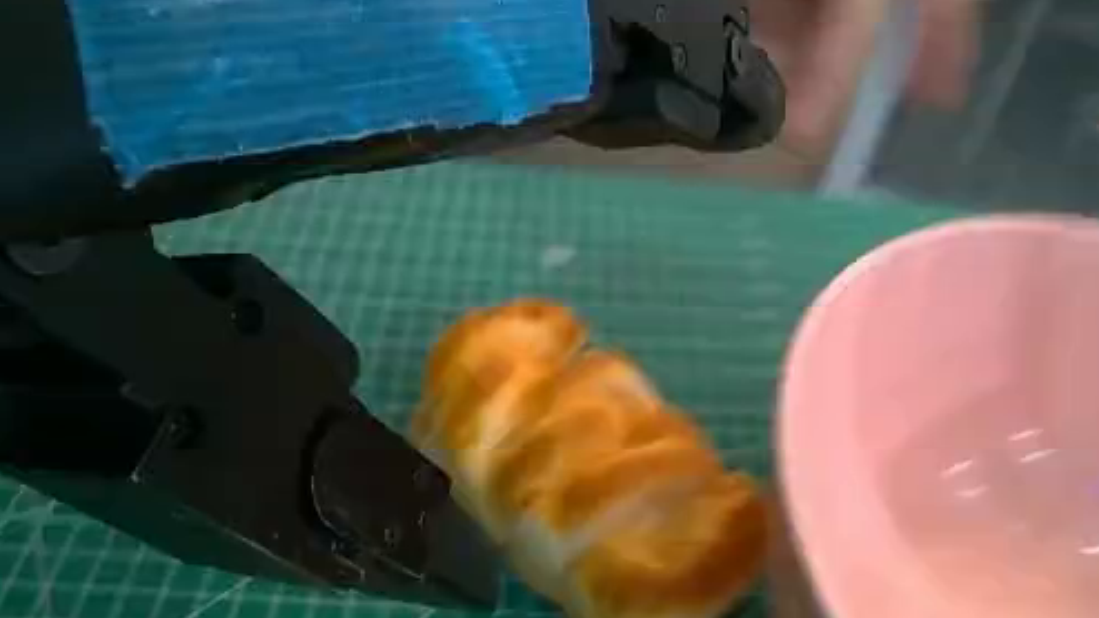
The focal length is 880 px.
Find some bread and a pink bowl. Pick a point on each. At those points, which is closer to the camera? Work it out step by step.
Bread: pixel (615, 512), depth ~ 21.1 cm
Pink bowl: pixel (1046, 425), depth ~ 26.6 cm
Comparison: 21.1 < 26.6
Closer to the camera: bread
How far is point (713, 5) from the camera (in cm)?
12.1
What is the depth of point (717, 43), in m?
0.122
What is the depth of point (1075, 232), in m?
0.246
